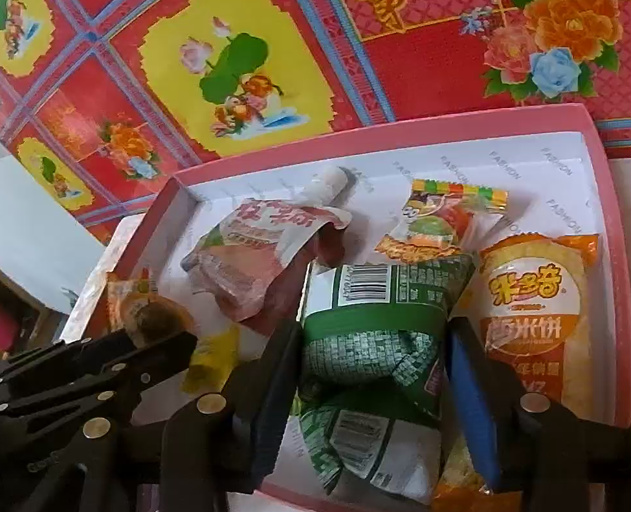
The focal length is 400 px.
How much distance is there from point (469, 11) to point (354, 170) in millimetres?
113

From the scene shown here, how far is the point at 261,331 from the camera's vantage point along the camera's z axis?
17.5 cm

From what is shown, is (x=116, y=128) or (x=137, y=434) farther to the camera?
(x=116, y=128)

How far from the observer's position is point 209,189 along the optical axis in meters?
0.287

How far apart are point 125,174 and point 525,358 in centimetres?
32.8

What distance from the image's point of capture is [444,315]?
0.364ft

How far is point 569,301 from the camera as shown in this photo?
0.108m

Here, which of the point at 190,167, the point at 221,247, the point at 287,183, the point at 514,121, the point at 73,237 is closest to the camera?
the point at 514,121

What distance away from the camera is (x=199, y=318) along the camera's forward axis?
22.8 centimetres

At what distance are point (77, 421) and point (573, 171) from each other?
0.749 ft

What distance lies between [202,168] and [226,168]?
0.023 metres

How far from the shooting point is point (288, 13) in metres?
0.157

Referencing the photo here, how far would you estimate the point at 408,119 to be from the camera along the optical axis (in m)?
0.188

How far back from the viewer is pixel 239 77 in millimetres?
199

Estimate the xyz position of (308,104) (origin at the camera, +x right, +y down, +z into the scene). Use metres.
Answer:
(-0.005, -0.080, 0.201)

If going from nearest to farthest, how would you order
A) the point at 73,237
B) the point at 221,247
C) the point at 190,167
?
the point at 221,247
the point at 190,167
the point at 73,237

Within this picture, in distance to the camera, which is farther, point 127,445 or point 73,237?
point 73,237

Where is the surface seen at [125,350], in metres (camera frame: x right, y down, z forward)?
(-0.104, 0.052, 0.195)

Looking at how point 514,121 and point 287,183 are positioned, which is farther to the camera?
point 287,183

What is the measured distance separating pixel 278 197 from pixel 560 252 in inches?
7.03

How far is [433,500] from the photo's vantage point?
10.5cm

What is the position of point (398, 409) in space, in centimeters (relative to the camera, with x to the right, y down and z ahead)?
(2.4, 4.6, 11.1)

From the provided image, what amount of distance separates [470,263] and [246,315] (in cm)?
9.6
